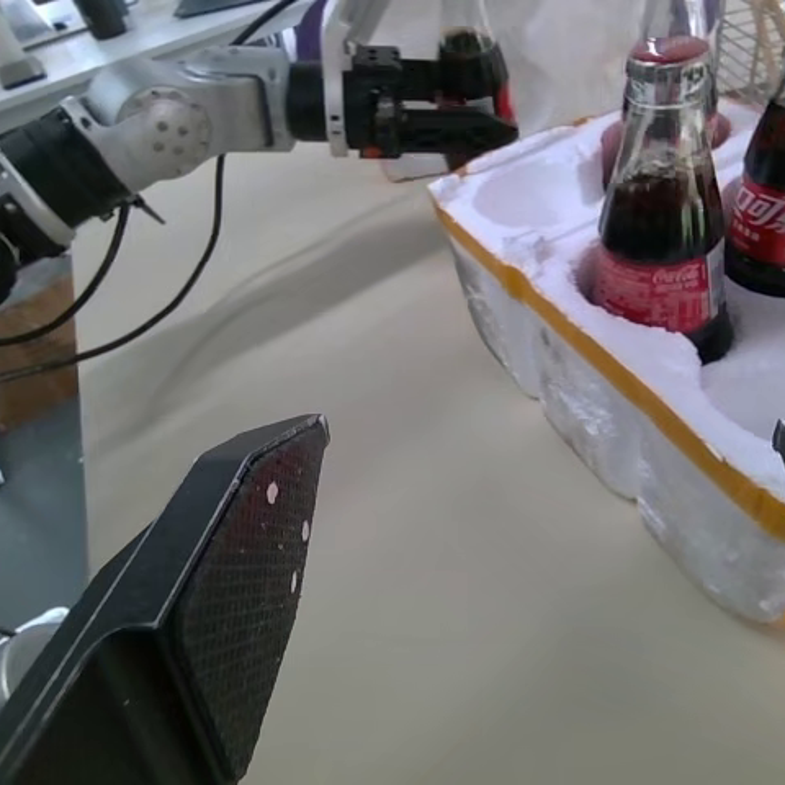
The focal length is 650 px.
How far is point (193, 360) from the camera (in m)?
0.455
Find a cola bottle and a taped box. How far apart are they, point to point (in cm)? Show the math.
Cola bottle: pixel (659, 254), depth ≈ 23.6 cm
Taped box: pixel (674, 432), depth ≈ 21.2 cm
Offset across the image ≈ 6.4 cm
Depth offset = 23.6 - 21.2 = 2.4 cm
Total distance = sqrt(offset across the image^2 + depth offset^2) = sqrt(6.4^2 + 2.4^2) = 6.8 cm
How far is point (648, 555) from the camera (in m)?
0.294
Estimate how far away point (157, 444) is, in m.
0.405
